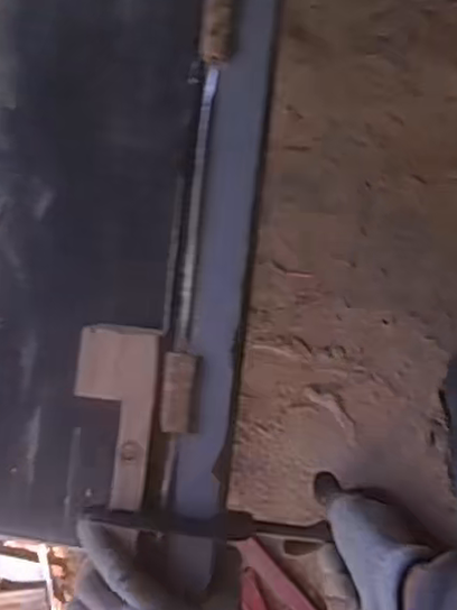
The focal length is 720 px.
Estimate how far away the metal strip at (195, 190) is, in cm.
53.8
